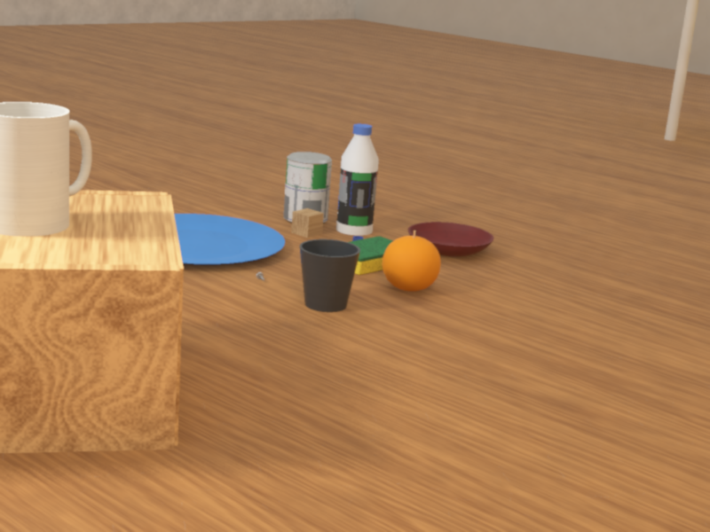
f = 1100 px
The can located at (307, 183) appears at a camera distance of one hundred seventy-eight centimetres.
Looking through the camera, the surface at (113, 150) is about two hundred twenty-four centimetres away.
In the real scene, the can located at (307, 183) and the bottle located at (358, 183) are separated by nine centimetres, point to point.
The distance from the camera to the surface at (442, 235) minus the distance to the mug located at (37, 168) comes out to seventy-five centimetres.
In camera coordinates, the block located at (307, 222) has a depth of one hundred seventy-four centimetres.
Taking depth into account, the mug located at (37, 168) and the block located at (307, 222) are seventy-four centimetres apart.
